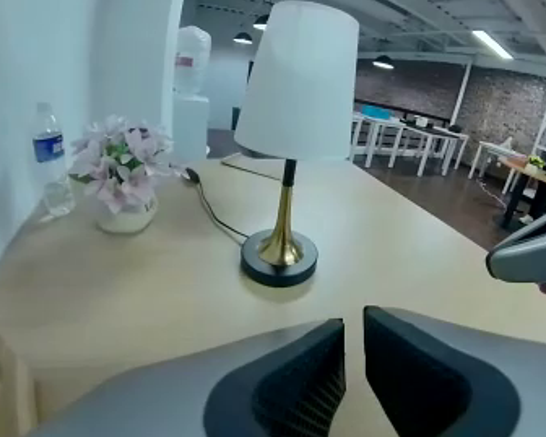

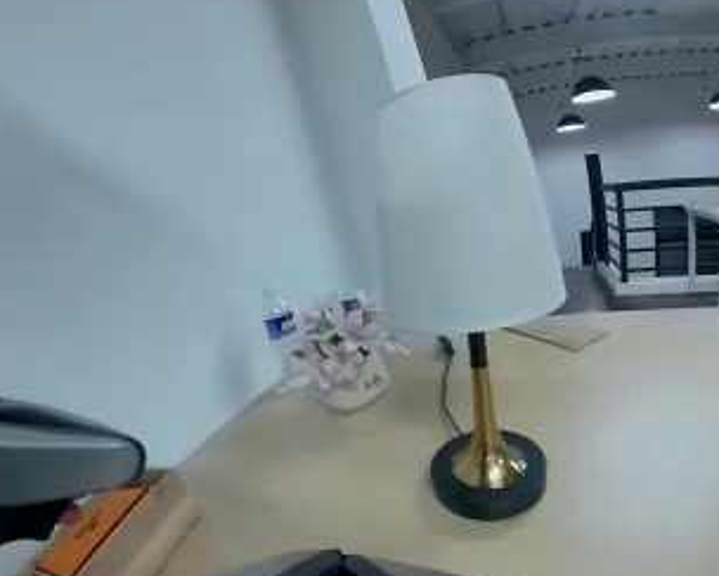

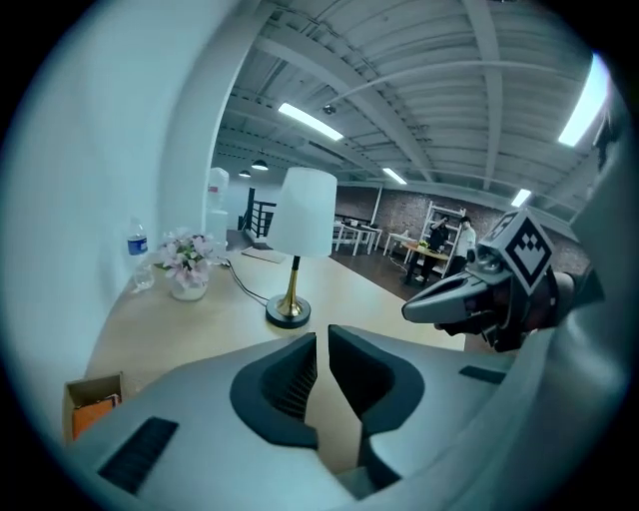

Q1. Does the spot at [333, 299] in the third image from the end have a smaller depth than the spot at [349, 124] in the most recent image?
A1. Yep

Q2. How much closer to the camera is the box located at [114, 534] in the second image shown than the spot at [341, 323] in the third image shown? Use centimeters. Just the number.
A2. 15.4

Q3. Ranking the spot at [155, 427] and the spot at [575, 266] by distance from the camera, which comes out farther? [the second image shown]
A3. spot at [575, 266]

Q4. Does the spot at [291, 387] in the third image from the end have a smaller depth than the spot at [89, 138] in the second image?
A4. Yep

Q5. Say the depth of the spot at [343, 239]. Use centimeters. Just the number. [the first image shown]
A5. 49.5

